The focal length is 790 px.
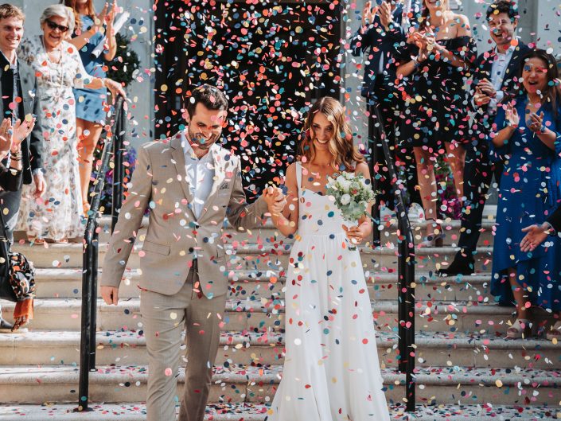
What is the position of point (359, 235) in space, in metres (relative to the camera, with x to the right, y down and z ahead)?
(0.44, 0.14, 4.44)

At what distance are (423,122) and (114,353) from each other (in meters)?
3.05

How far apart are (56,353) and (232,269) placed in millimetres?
1567

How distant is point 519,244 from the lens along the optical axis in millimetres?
5668

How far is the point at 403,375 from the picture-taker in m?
5.19

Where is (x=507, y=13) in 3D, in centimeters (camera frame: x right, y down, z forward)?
(173, -151, 601)

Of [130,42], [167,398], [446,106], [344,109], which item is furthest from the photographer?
[130,42]

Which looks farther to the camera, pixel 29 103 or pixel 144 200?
pixel 29 103

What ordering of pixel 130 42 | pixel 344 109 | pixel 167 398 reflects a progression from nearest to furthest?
pixel 167 398
pixel 344 109
pixel 130 42

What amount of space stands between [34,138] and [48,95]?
2.50 ft

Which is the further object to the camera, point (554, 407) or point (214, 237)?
point (554, 407)

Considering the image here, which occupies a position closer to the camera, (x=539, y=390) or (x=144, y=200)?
(x=144, y=200)

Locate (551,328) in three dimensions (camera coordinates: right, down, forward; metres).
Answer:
(1.95, 0.85, 5.67)

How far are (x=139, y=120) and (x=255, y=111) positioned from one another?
1333 mm

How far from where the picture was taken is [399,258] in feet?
17.0

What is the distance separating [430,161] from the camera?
6535 mm

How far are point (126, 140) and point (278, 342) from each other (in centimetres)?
317

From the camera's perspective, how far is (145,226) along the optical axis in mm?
6809

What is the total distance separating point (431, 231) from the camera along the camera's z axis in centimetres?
639

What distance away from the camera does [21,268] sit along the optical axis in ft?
17.4

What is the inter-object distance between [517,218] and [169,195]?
2.78 meters

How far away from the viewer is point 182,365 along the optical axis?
17.8ft

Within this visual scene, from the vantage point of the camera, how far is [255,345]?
5453 millimetres
